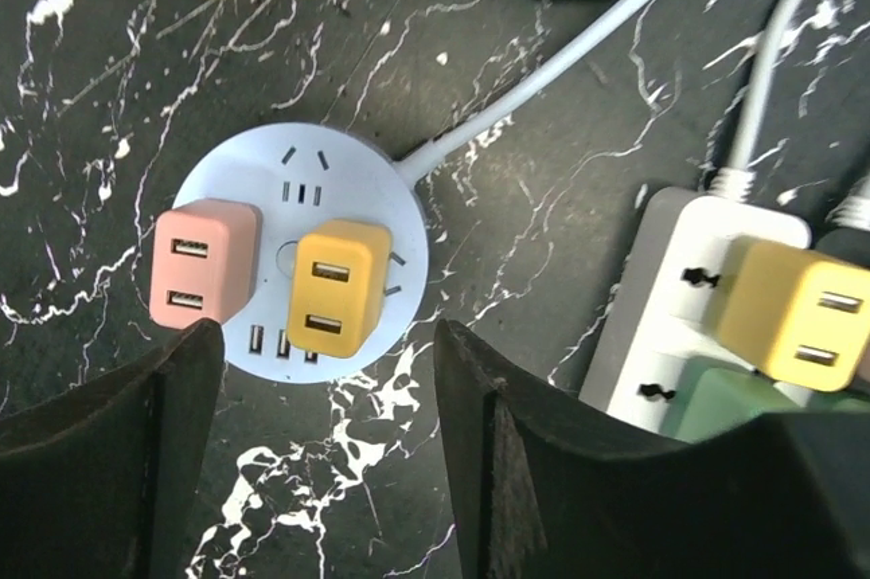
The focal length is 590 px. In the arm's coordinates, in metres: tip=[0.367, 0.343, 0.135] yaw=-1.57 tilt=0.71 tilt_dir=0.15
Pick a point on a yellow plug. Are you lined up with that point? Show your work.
Yellow plug: pixel (795, 310)
Going straight down, the gripper lands at: (343, 295)
Error right in the picture ~ 0.140 m
Error up in the picture ~ -0.002 m
Picture right, in the arm's axes = (cos(yaw), sin(yaw)) = (cos(-1.57), sin(-1.57)) = (0.001, -1.000)
Picture up, in the arm's axes = (-sin(yaw), cos(yaw)) = (1.000, 0.001)
Move = error right * picture right + error up * picture up = 0.140 * (0.001, -1.000) + (-0.002) * (1.000, 0.001) = (-0.002, -0.140) m
New position = tip + move = (0.367, 0.343) + (-0.002, -0.140) = (0.365, 0.203) m
Length of the move = sqrt((-0.002)**2 + (-0.140)**2) = 0.140 m
Lined up (within 0.02 m)? 0.140 >= 0.02, so no
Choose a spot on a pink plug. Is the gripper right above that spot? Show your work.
Pink plug: pixel (205, 230)
Going straight down, the gripper lands at: (343, 295)
Error right in the picture ~ -0.045 m
Error up in the picture ~ 0.021 m
Picture right, in the arm's axes = (cos(yaw), sin(yaw)) = (cos(-1.57), sin(-1.57)) = (0.001, -1.000)
Picture up, in the arm's axes = (-sin(yaw), cos(yaw)) = (1.000, 0.001)
Move = error right * picture right + error up * picture up = -0.045 * (0.001, -1.000) + 0.021 * (1.000, 0.001) = (0.021, 0.045) m
New position = tip + move = (0.367, 0.343) + (0.021, 0.045) = (0.388, 0.388) m
Length of the move = sqrt(0.021**2 + 0.045**2) = 0.050 m
Lined up (within 0.02 m)? 0.050 >= 0.02, so no
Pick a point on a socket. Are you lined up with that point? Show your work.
Socket: pixel (652, 337)
Going straight down, the gripper lands at: (343, 295)
Error right in the picture ~ 0.117 m
Error up in the picture ~ -0.025 m
Picture right, in the arm's axes = (cos(yaw), sin(yaw)) = (cos(-1.57), sin(-1.57)) = (0.001, -1.000)
Picture up, in the arm's axes = (-sin(yaw), cos(yaw)) = (1.000, 0.001)
Move = error right * picture right + error up * picture up = 0.117 * (0.001, -1.000) + (-0.025) * (1.000, 0.001) = (-0.025, -0.117) m
New position = tip + move = (0.367, 0.343) + (-0.025, -0.117) = (0.342, 0.226) m
Length of the move = sqrt((-0.025)**2 + (-0.117)**2) = 0.120 m
Lined up (within 0.02 m)? 0.120 >= 0.02, so no
